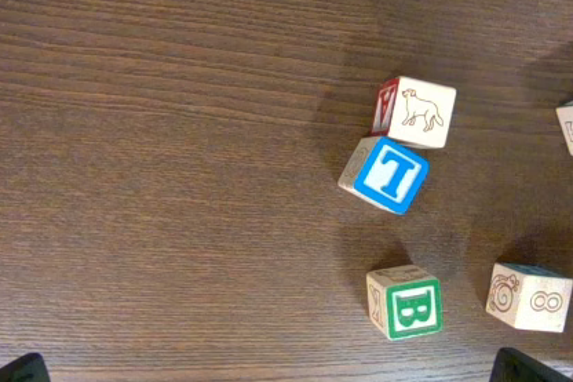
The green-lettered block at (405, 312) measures 1.5 inches across.
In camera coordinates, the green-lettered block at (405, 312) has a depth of 9.2 inches.
